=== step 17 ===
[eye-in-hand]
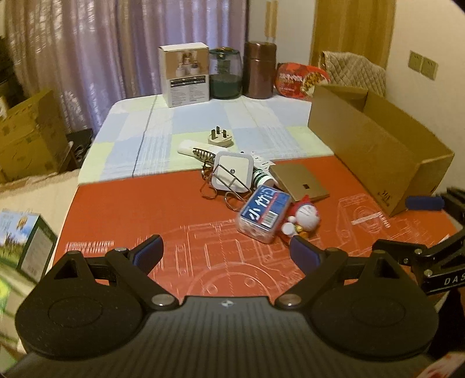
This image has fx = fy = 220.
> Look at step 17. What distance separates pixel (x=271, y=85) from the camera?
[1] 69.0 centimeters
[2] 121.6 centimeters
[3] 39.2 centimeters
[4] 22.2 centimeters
1
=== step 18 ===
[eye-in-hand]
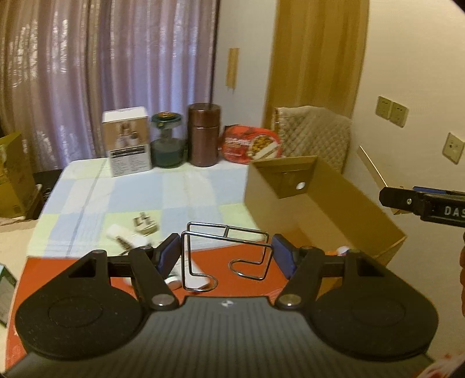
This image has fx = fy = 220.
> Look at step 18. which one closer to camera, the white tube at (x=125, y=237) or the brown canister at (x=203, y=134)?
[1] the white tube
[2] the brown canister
1
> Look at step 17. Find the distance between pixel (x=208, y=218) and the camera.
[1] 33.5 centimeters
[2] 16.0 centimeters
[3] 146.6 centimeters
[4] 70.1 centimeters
1
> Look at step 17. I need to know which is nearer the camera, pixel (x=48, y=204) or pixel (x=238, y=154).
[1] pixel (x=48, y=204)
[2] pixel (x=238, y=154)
2
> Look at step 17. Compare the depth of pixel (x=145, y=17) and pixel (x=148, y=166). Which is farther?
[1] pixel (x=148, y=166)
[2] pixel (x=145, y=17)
2
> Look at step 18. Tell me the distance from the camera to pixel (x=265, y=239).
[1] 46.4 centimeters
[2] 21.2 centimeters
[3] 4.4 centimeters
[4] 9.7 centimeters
1
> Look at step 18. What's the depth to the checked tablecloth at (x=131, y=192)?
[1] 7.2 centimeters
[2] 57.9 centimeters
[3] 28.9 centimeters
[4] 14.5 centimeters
2
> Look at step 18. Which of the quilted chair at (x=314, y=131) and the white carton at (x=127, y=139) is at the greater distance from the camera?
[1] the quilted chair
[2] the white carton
1
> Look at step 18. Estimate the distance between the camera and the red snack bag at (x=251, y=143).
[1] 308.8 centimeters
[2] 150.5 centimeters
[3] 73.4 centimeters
3
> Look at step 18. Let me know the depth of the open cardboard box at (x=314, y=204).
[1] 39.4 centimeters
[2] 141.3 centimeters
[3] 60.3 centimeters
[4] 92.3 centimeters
3
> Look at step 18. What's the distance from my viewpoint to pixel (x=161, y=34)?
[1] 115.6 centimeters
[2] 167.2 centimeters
1
